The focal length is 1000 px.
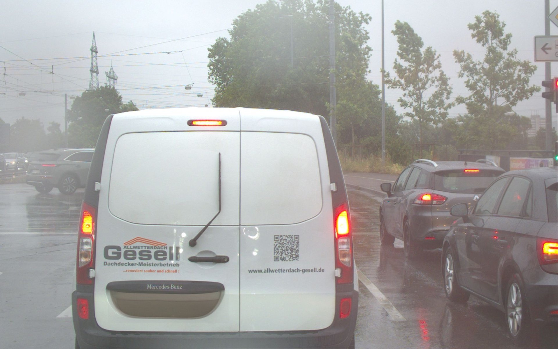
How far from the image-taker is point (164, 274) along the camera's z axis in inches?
226

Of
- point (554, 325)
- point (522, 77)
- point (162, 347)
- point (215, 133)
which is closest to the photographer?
point (162, 347)

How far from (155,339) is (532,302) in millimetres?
3082

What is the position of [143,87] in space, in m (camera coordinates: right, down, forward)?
(-0.77, -0.48, 5.78)

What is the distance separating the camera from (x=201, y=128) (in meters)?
5.85

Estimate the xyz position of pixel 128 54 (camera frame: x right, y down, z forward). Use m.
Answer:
(-0.86, -0.67, 5.76)

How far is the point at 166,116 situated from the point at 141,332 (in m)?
1.25

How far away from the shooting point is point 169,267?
18.9 ft

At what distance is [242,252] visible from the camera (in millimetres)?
5782

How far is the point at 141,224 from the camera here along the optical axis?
5773 millimetres

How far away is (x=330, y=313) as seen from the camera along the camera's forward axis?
230 inches

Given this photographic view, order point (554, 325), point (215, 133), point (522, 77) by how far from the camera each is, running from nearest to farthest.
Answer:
point (215, 133), point (554, 325), point (522, 77)

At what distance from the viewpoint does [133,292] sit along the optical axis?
227 inches

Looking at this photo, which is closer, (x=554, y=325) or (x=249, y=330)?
(x=249, y=330)

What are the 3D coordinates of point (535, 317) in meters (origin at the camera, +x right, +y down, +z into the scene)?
(1.94, 1.09, 7.49)

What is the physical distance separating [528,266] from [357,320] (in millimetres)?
1941

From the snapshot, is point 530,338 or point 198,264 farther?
point 530,338

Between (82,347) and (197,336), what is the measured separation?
0.66 m

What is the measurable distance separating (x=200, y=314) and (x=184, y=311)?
3.6 inches

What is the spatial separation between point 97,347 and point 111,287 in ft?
1.14

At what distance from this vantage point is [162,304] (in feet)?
18.8

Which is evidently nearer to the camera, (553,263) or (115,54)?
(115,54)

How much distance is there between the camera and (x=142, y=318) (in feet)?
18.9
